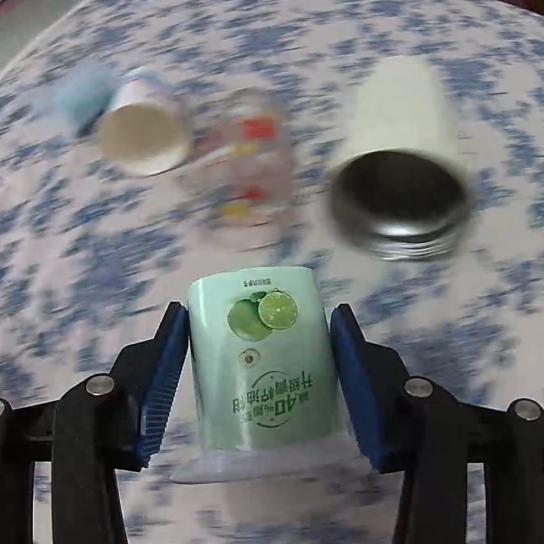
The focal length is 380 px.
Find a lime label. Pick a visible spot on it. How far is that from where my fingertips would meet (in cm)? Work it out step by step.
Where the fingertips would meet: pixel (262, 324), depth ≈ 12.9 cm
Lime label: pixel (269, 362), depth ≈ 9.8 cm
Forward = object depth - fingertip depth = 9.8 - 12.9 = -3.1 cm
Right of the fingertips ≈ 0.2 cm
Down from the fingertips ≈ 0.3 cm
Distance = √(forward² + right² + down²) = √((-3.1)² + 0.2² + 0.3²) = 3.1 cm
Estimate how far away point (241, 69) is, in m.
0.374
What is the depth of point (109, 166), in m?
0.316
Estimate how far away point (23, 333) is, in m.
0.233
